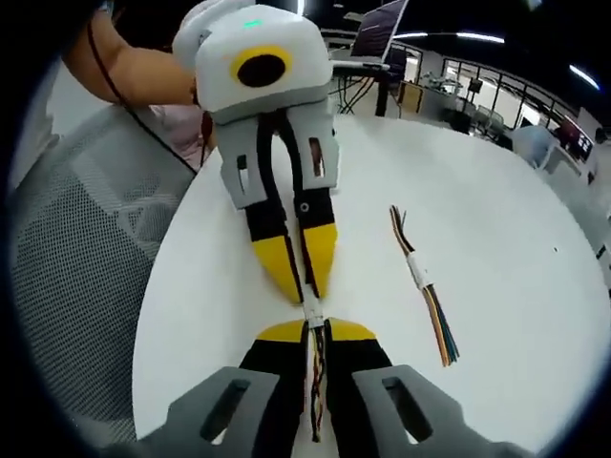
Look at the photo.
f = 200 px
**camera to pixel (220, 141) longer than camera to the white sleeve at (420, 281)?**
No.

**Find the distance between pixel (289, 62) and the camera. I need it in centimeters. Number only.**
7.0

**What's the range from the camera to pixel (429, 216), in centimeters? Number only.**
19.8

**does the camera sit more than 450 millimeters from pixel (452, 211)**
No.

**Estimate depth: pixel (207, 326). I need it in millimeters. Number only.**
120

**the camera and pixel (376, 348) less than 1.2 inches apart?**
No.

